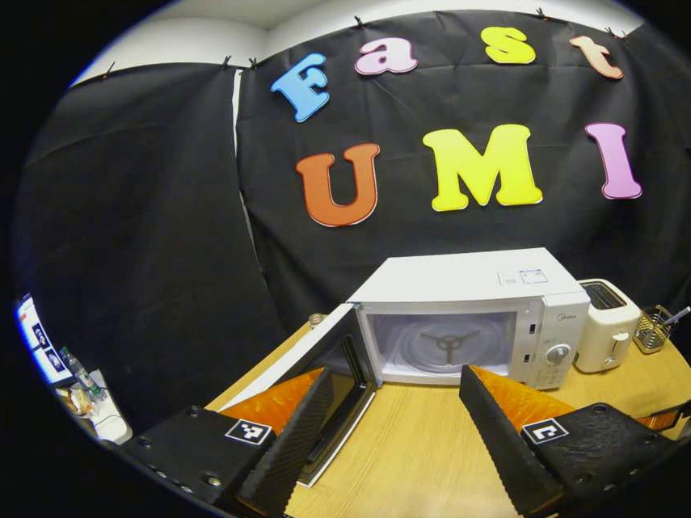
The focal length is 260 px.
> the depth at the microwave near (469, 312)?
~364mm
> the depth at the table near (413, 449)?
~317mm
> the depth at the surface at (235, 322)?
~946mm
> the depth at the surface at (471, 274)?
~448mm
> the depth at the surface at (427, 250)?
~796mm
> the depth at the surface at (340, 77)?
~752mm
